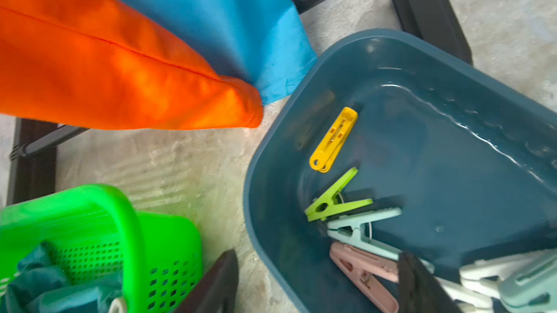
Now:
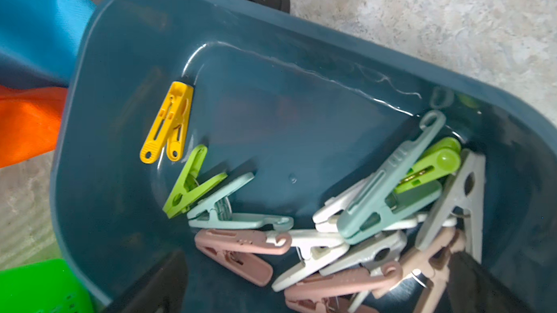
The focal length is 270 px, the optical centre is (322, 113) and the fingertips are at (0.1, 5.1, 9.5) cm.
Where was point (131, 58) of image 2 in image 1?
[331, 81]
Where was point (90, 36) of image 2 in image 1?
[324, 61]
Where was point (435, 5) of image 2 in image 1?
out of view
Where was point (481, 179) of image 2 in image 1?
out of view
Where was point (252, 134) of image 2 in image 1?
[405, 173]
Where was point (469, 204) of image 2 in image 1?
out of view
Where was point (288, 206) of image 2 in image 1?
[428, 250]
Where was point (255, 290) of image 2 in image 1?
out of view
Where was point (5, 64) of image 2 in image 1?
[224, 54]
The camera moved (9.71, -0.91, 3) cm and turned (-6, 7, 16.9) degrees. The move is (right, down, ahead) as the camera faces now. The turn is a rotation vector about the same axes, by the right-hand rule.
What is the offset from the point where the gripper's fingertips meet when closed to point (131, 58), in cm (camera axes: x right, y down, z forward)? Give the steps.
In image 1: (331, 81)
Lens distortion: small
Without the rotation = (331, 81) rotated by (6, -7, -16.9) degrees = (284, 56)
Parallax in x = 284 - 131 = 153 px
Pixels from centre = 284 - 322 = -38 px
Depth = (focal length × move right - pixels from centre × move ahead) / parallax = (270 × 9.71 - (-38) × 3) / 153 = (2621.7 - (-114)) / 153 = 2735.7 / 153 = 17.9 cm
Right of the camera ≈ -12.7 cm
Down from the camera ≈ -3.4 cm
From the fingertips = (right, down, depth) - fingertips = (-12.7, -3.4, 17.9) - (0.1, 5.1, 9.5) = (-12.8, -8.5, 8.4) cm
Between the fingers? no
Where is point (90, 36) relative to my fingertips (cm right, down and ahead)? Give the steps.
In image 1: (324, 61)
Lens distortion: small
Without the rotation = (324, 61) rotated by (6, -7, -16.9) degrees = (271, 37)
Parallax in x = 271 - 90 = 181 px
Pixels from centre = 271 - 322 = -51 px
Depth = (focal length × move right - pixels from centre × move ahead) / parallax = (270 × 9.71 - (-51) × 3) / 181 = (2621.7 - (-153)) / 181 = 2774.7 / 181 = 15.3 cm
Right of the camera ≈ -13.1 cm
Down from the camera ≈ -4.1 cm
From the fingertips = (right, down, depth) - fingertips = (-13.1, -4.1, 15.3) - (0.1, 5.1, 9.5) = (-13.2, -9.2, 5.8) cm
Between the fingers? no
